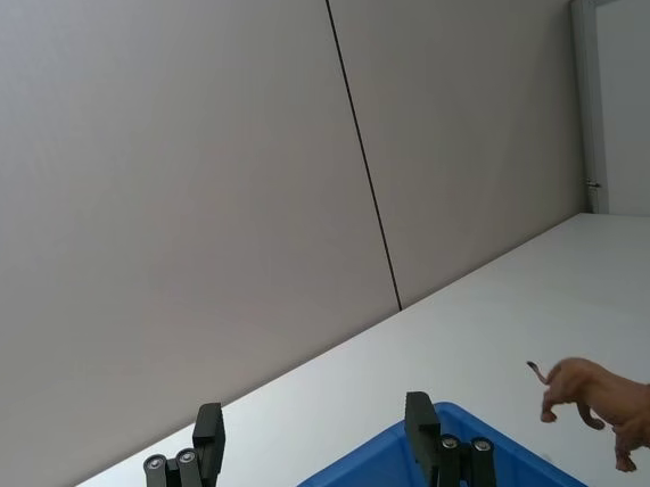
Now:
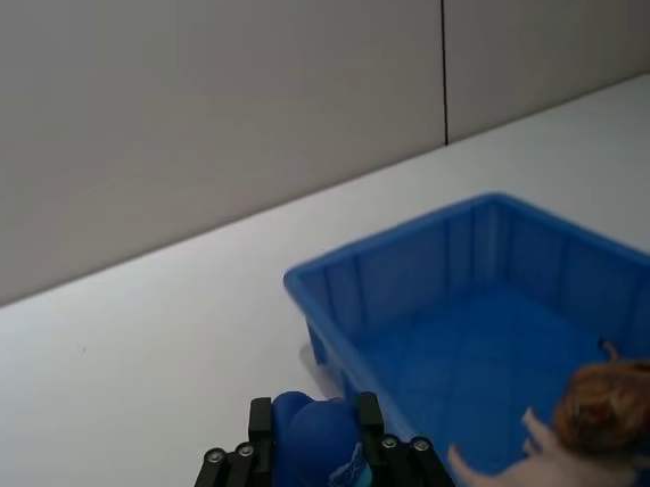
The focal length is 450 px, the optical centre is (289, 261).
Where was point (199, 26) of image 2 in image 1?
[158, 249]
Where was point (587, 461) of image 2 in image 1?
out of view
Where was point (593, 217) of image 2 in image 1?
[542, 393]
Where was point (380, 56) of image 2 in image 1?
[326, 245]
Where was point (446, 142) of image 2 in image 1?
[400, 307]
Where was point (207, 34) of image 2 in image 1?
[165, 254]
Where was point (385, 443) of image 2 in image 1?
on the gripper
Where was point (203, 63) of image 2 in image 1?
[163, 278]
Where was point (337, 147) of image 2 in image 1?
[297, 329]
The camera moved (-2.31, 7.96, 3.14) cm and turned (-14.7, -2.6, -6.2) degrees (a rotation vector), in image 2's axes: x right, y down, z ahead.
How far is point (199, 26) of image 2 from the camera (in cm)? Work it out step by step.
In image 1: (158, 249)
Lens distortion: small
With the camera's turn undone = (158, 249) rotated by (14.7, 2.6, 6.2) degrees = (183, 117)
Parallax in y = 117 - 26 = 91 px
Pixels from centre = 117 - 261 = -144 px
Depth = (focal length * move down - pixels from centre * move ahead) / parallax = (450 * 7.96 - (-144) * 3.14) / 91 = (3582 - (-452.16)) / 91 = 4034.16 / 91 = 44.3 cm
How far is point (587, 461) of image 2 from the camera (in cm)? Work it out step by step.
In image 1: out of view, so can't triangulate
Depth ~ 18.6 cm
